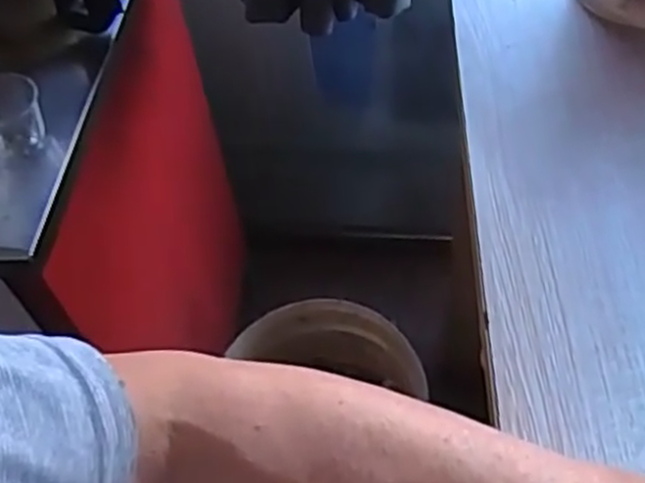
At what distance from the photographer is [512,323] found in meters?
0.428

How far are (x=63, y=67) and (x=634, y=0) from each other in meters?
0.465

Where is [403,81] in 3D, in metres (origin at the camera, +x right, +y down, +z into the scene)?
(0.130, -0.257, 1.214)

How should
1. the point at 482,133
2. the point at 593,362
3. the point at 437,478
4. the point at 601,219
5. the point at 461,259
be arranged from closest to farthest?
1. the point at 437,478
2. the point at 593,362
3. the point at 601,219
4. the point at 482,133
5. the point at 461,259

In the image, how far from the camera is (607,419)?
1.290ft

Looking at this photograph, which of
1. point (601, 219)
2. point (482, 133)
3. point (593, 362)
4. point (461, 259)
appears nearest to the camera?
point (593, 362)

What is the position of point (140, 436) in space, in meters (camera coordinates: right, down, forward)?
(-0.071, 0.078, 0.333)

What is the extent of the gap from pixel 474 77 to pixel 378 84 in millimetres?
709

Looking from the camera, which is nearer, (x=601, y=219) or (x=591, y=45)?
(x=601, y=219)

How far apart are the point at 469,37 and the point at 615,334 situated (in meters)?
0.247

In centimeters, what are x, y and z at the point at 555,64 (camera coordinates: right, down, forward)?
(17.4, -13.3, 54.9)

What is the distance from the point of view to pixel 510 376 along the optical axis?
410 millimetres

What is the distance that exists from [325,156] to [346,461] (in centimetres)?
105.9

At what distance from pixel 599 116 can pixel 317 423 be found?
317 millimetres

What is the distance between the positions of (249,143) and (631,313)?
1011 millimetres

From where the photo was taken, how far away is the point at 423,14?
1080mm

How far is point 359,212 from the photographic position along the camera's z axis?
4.372ft

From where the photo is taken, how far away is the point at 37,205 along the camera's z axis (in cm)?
61.3

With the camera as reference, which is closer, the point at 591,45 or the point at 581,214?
the point at 581,214

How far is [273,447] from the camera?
337 mm

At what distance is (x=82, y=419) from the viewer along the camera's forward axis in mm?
317

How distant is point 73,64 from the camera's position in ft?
2.174

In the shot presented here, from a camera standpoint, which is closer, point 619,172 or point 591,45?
point 619,172
